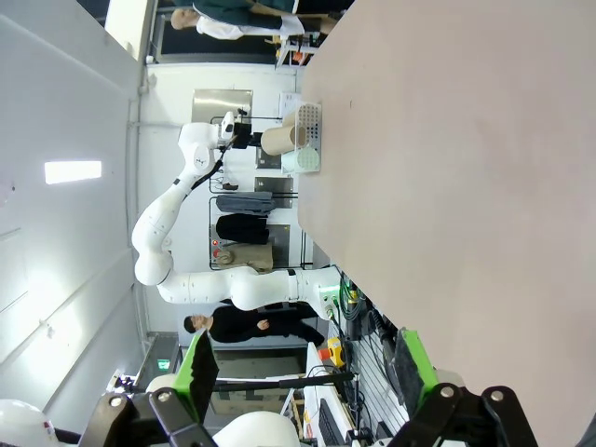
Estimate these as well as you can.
[request] whats closer to the camera point (43, 250) or point (24, 169)
[reply] point (24, 169)
[request] What is the depth value of point (207, 52), in metres? Number only.
[reply] 3.80
[request] What's the depth to point (71, 321), in metres? Number only.
[reply] 2.19
[request] camera to point (86, 318) longer than camera to point (108, 131)?
[reply] No
[request] From point (108, 131), how far is point (398, 256), in metres? Number only.
[reply] 3.35
[request] Camera distance of point (398, 256), in metres? Number only.
[reply] 0.47
